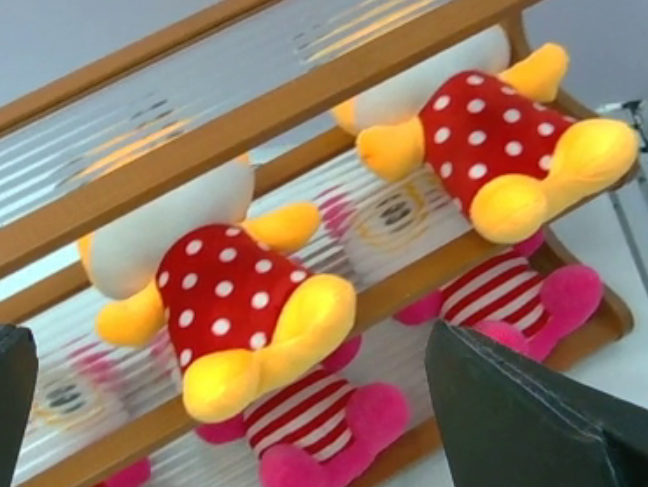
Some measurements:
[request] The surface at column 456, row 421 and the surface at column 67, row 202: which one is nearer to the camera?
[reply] The surface at column 456, row 421.
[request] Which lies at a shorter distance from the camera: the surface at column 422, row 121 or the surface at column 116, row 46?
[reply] The surface at column 422, row 121.
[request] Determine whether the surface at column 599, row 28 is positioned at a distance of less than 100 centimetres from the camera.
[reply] Yes.
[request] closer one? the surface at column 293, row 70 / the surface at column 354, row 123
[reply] The surface at column 293, row 70.
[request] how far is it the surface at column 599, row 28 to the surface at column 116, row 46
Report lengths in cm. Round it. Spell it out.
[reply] Forty-three centimetres.
